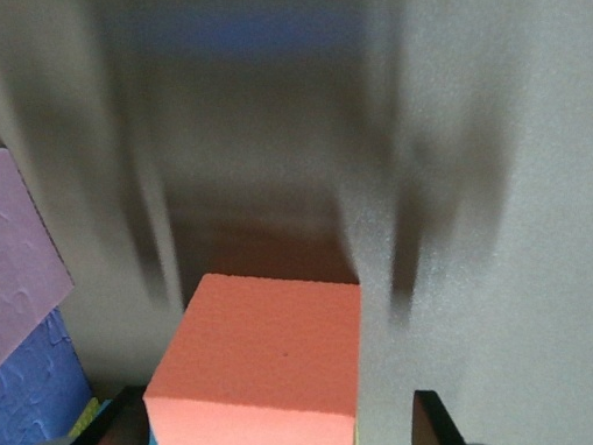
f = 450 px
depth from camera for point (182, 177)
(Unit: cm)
15.2

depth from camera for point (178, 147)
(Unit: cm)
14.7

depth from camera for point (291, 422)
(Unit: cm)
11.6

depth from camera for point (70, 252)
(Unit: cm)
17.4

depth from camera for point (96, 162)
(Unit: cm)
15.3

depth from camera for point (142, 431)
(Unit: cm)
14.4

